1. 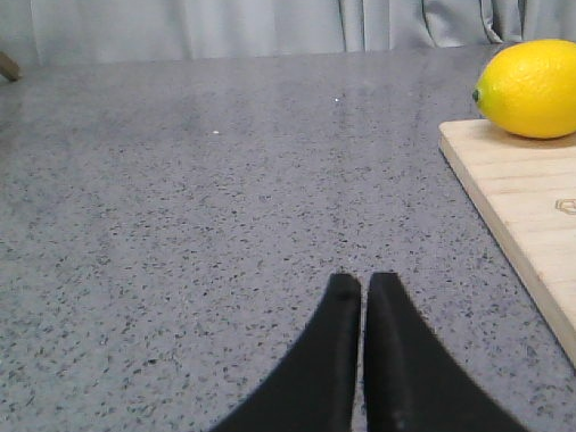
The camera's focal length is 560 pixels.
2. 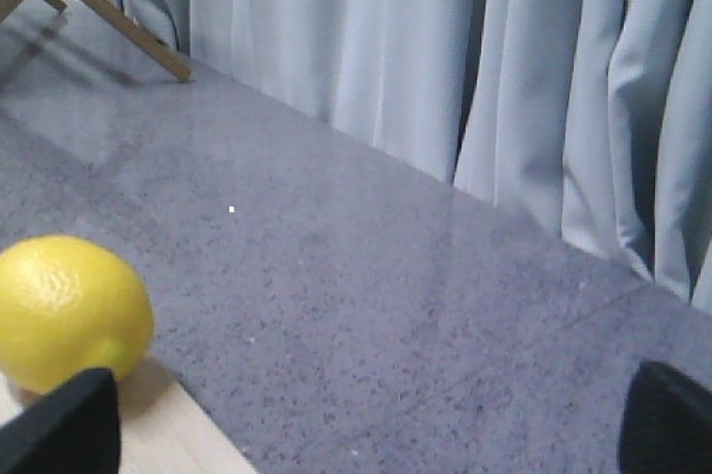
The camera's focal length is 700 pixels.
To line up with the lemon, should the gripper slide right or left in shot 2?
left

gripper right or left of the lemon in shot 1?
left

